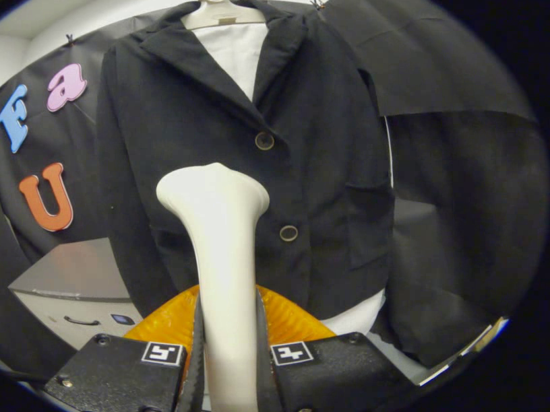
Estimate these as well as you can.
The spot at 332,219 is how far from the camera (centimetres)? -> 27.8 cm
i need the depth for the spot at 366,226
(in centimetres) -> 29.1 cm
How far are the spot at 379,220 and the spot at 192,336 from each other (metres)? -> 0.293 m
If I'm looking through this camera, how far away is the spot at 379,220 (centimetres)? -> 29.5 cm
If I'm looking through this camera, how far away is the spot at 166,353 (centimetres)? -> 5.4 cm
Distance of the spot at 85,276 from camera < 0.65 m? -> Yep
